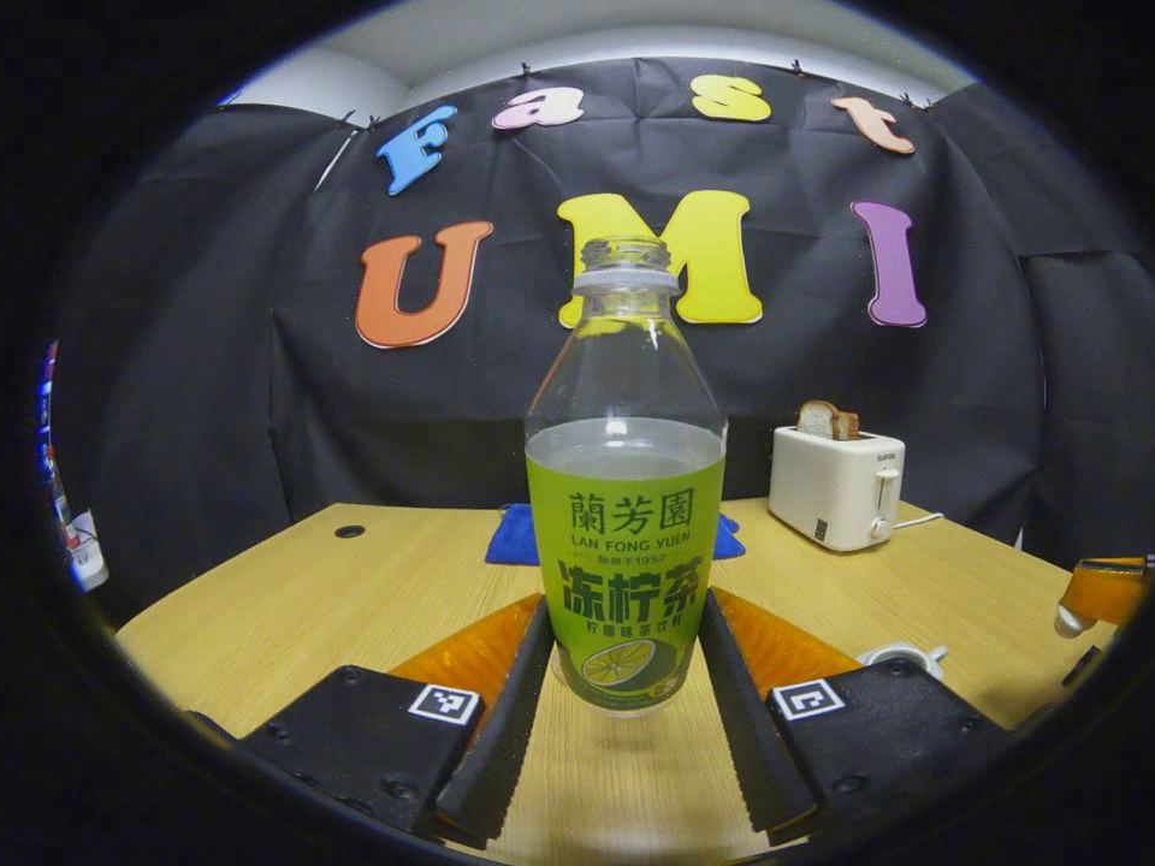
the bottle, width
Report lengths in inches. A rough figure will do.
2 inches
